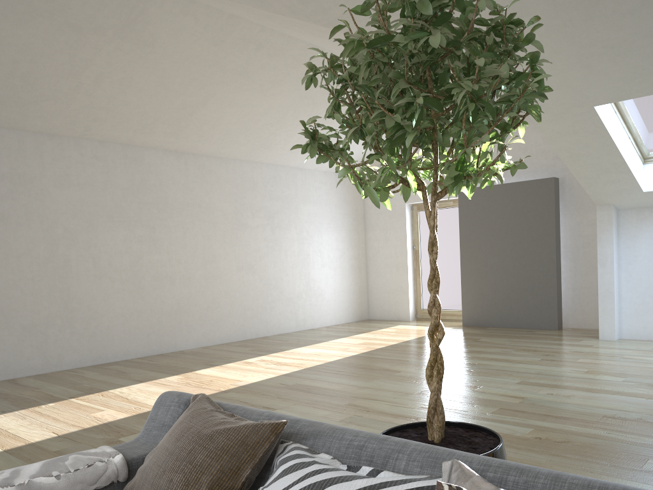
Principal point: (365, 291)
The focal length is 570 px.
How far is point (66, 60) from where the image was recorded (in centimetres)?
558

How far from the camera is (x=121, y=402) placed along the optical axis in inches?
195

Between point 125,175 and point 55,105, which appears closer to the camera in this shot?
point 55,105

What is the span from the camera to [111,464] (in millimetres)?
1757

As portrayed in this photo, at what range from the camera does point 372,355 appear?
6811 mm

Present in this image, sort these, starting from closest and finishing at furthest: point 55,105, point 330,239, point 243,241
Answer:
point 55,105
point 243,241
point 330,239

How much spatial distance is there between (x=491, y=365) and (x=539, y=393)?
1.30 m

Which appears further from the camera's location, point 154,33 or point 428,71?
point 154,33

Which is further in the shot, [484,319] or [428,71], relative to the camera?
[484,319]

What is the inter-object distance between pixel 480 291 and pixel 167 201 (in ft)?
16.2

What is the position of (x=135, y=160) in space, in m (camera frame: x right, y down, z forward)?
(-3.01, -1.72, 7.39)

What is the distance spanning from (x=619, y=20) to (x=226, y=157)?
5813mm

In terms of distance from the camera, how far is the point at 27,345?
6.41 meters

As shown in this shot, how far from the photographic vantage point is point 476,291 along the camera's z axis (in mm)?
9179

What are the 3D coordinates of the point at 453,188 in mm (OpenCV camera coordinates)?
(256, -301, 1648)

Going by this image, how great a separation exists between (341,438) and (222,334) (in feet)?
23.8

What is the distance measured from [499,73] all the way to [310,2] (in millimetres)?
3790

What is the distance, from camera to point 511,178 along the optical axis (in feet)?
29.5

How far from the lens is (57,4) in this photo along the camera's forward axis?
4.94 metres

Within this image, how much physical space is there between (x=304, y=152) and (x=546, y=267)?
7.20 metres

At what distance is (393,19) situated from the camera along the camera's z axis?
4.69 metres

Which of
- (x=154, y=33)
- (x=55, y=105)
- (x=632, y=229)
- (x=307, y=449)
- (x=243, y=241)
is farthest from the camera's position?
(x=243, y=241)

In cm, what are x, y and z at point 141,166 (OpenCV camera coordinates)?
(-296, -165, 746)
